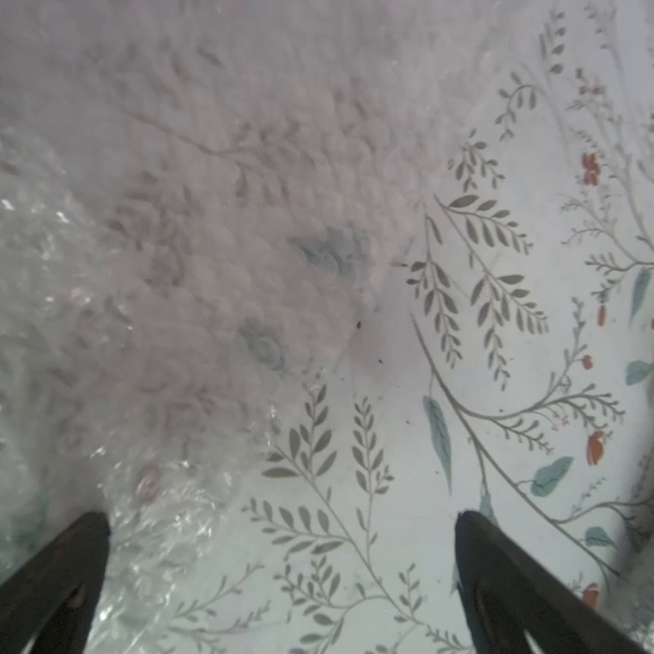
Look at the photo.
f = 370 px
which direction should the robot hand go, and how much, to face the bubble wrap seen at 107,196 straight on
Left by 4.5 cm / up by 7.4 cm.
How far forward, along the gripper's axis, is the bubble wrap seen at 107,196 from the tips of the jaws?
2.7 cm.
